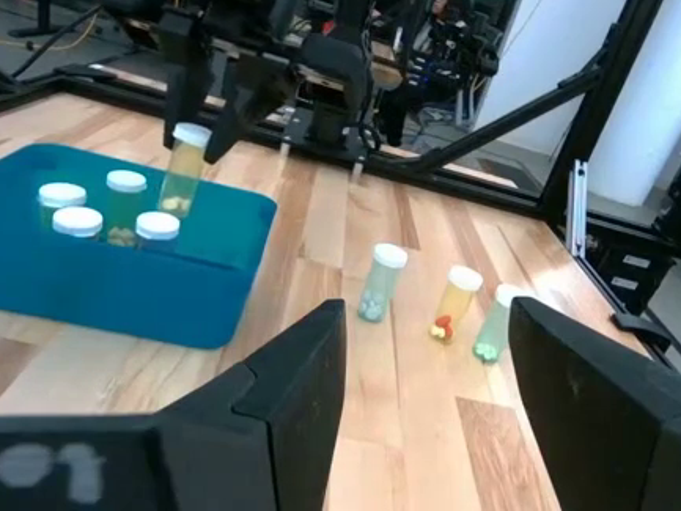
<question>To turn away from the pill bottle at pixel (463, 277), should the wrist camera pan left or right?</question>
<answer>Left.</answer>
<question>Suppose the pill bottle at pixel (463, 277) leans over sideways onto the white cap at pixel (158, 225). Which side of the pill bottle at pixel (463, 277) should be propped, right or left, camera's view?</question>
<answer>Left.</answer>
